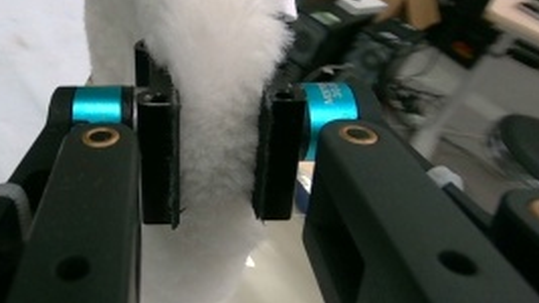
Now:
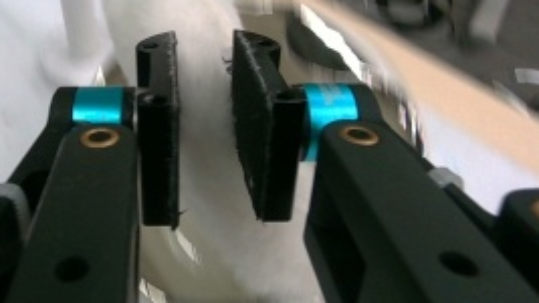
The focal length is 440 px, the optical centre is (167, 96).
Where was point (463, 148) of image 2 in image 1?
hidden
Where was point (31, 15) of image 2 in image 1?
hidden
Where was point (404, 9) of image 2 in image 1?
hidden
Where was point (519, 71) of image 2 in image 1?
hidden
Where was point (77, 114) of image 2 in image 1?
on the gripper
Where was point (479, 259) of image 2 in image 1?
on the gripper
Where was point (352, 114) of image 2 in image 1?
on the gripper
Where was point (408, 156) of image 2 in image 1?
on the gripper
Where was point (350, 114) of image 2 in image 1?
on the gripper
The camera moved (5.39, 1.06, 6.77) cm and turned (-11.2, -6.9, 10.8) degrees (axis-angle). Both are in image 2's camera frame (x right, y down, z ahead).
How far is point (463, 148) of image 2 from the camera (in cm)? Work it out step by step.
Same point in image 1: hidden, so can't triangulate
Estimated depth ≈ 26.5 cm
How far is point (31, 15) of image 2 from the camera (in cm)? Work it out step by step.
Same point in image 1: hidden, so can't triangulate
Estimated depth ≈ 33.6 cm
